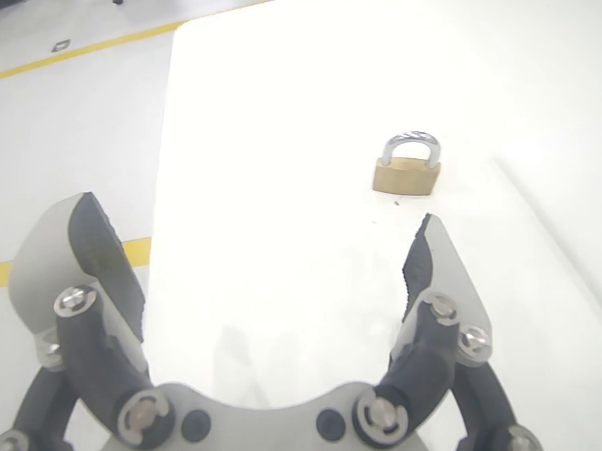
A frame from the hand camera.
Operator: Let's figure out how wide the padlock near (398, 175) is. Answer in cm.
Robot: Maybe 4.3 cm.
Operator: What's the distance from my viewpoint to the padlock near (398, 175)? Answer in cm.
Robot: 24.1 cm from the camera.
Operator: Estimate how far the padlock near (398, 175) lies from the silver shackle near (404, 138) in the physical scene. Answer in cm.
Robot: Looks like 3.8 cm.
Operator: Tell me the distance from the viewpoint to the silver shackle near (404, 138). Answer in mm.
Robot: Roughly 210 mm.
